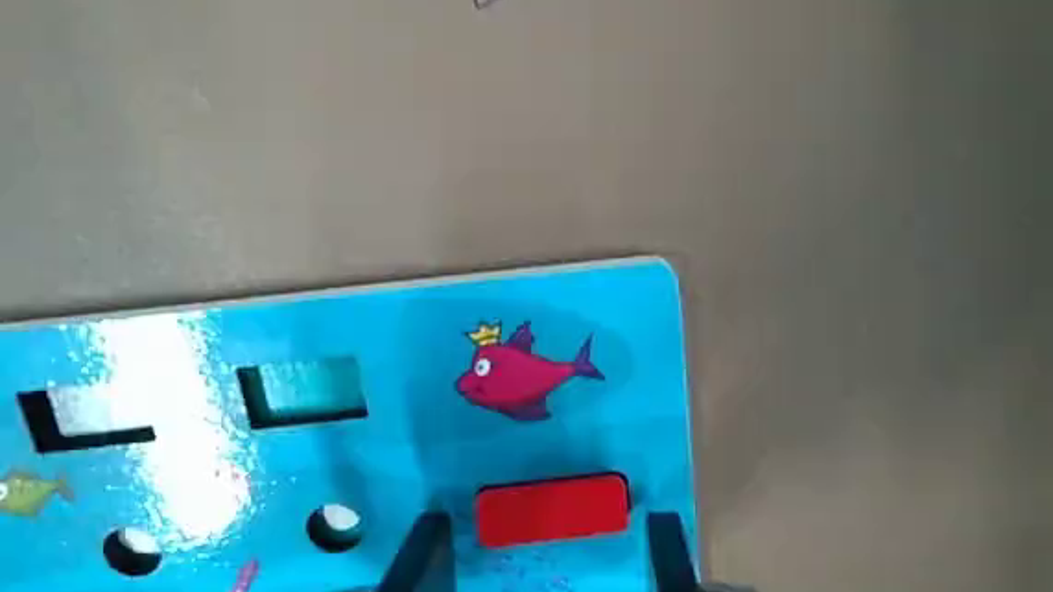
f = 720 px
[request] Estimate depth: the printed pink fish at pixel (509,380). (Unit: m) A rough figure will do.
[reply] It's roughly 0.15 m from the lens.
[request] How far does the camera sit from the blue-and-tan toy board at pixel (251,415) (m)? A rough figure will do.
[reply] Looks like 0.15 m.
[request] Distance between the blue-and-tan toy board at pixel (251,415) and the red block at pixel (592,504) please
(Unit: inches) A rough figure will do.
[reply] Looks like 3 in.
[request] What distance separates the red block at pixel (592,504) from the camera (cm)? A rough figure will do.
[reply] Its depth is about 16 cm.
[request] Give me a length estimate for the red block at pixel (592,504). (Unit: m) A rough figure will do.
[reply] Roughly 0.03 m at its longest.
